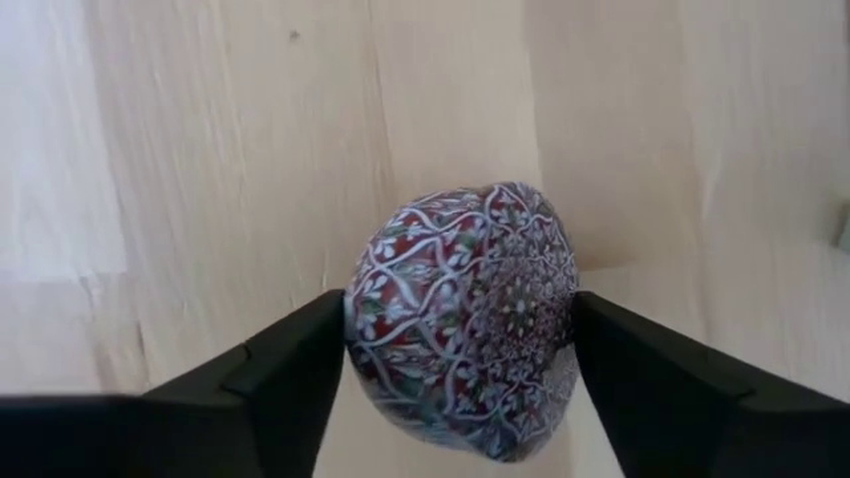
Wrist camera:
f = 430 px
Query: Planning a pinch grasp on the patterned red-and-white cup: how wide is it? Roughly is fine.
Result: 5 cm
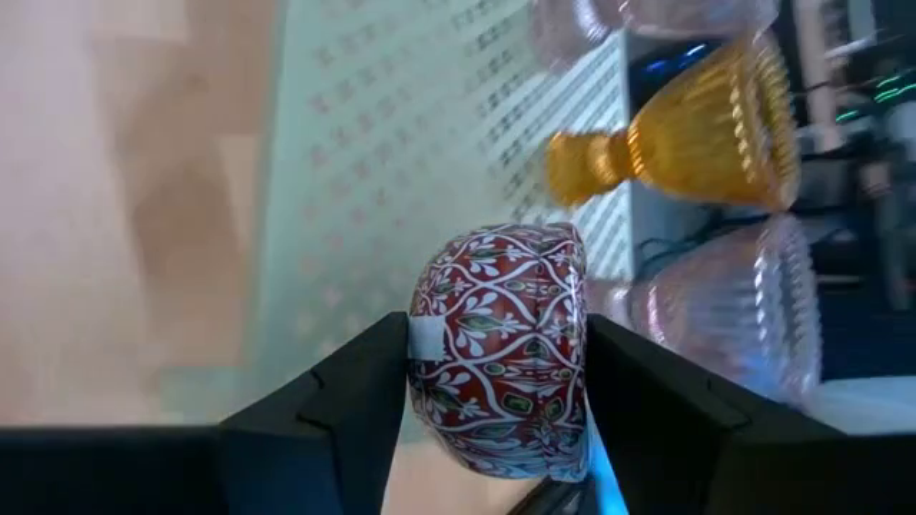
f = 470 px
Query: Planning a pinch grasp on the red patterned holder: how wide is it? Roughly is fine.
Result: 4 cm
